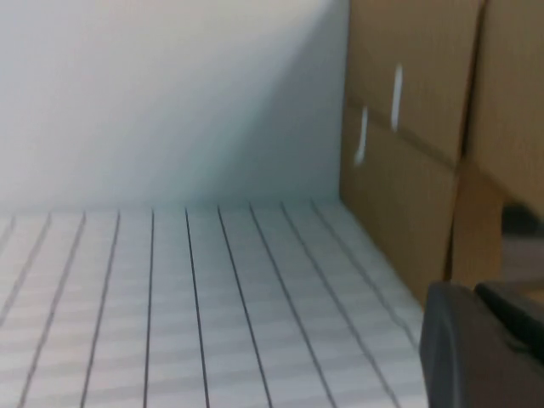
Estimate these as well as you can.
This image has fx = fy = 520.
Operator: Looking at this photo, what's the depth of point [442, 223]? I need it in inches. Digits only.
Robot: 18.2
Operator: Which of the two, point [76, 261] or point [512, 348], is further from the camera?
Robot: point [76, 261]
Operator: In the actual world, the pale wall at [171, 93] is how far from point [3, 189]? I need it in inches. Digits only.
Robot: 10.9
